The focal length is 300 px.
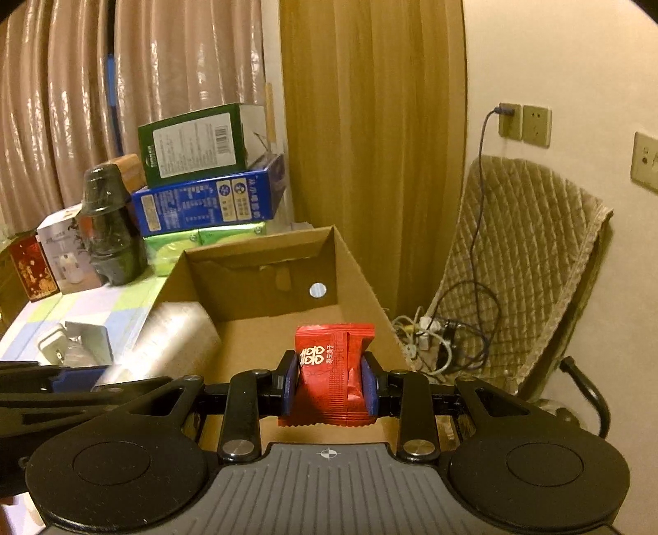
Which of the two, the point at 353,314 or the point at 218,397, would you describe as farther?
the point at 353,314

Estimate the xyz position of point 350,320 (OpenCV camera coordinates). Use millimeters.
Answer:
(28, 44, 385)

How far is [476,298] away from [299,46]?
73.4 centimetres

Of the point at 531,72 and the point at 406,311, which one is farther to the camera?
the point at 406,311

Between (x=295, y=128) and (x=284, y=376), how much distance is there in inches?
26.36

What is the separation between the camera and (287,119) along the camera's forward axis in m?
0.63

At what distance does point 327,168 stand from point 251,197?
277mm

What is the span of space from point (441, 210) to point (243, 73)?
3.626 ft

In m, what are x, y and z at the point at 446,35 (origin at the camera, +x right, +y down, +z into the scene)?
(0.309, -0.655, 0.566)

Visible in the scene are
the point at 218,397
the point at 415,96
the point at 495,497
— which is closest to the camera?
the point at 495,497

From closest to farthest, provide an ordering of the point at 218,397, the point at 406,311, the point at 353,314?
the point at 218,397 → the point at 353,314 → the point at 406,311

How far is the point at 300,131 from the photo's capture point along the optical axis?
648 mm

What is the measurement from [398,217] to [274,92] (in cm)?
55.8

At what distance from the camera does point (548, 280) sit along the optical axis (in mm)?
478

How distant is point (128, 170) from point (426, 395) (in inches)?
25.46

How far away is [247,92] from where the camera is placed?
1.20m

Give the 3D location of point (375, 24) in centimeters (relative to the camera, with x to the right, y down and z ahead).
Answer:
(11.2, -62.1, 53.3)

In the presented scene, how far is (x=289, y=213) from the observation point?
69.7 cm

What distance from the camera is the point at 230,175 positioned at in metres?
0.48

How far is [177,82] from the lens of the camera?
3.623 feet

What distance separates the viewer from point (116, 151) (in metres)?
1.16

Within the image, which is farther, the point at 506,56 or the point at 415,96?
the point at 415,96

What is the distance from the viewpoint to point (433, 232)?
87.2 centimetres
